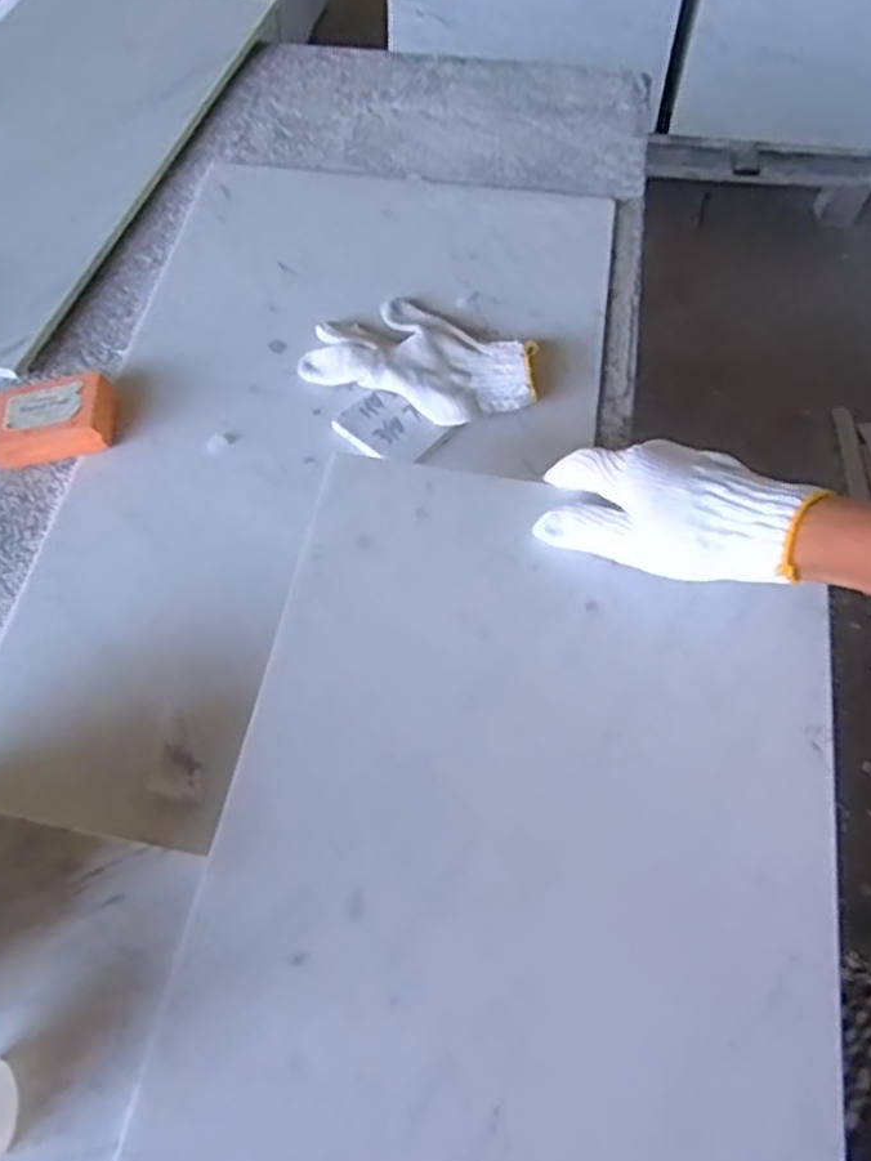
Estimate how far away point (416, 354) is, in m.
0.613
